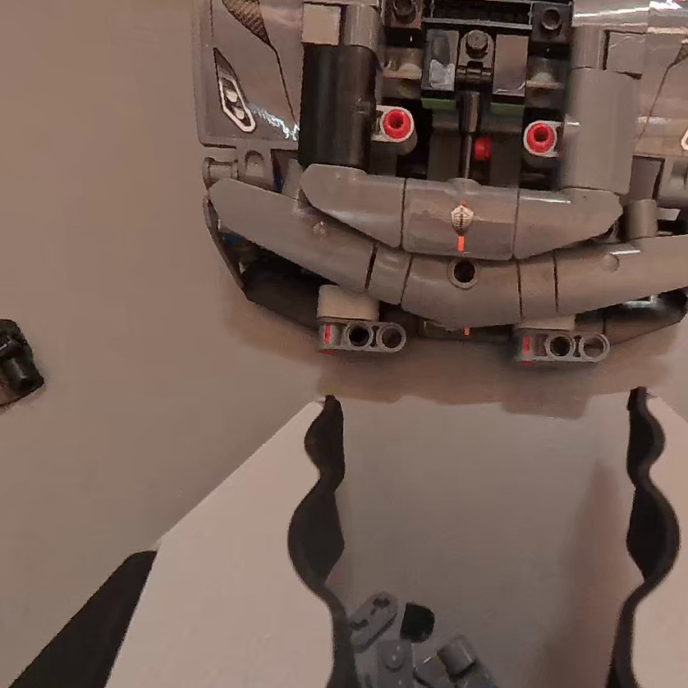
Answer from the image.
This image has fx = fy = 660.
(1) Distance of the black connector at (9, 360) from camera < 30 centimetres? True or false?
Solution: true
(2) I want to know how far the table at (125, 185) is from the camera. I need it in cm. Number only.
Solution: 21.1
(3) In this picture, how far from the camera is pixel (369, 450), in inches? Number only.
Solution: 6.8
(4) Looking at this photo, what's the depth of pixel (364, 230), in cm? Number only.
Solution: 14.8
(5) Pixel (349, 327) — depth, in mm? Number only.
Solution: 168
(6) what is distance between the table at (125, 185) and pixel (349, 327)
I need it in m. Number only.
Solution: 0.081
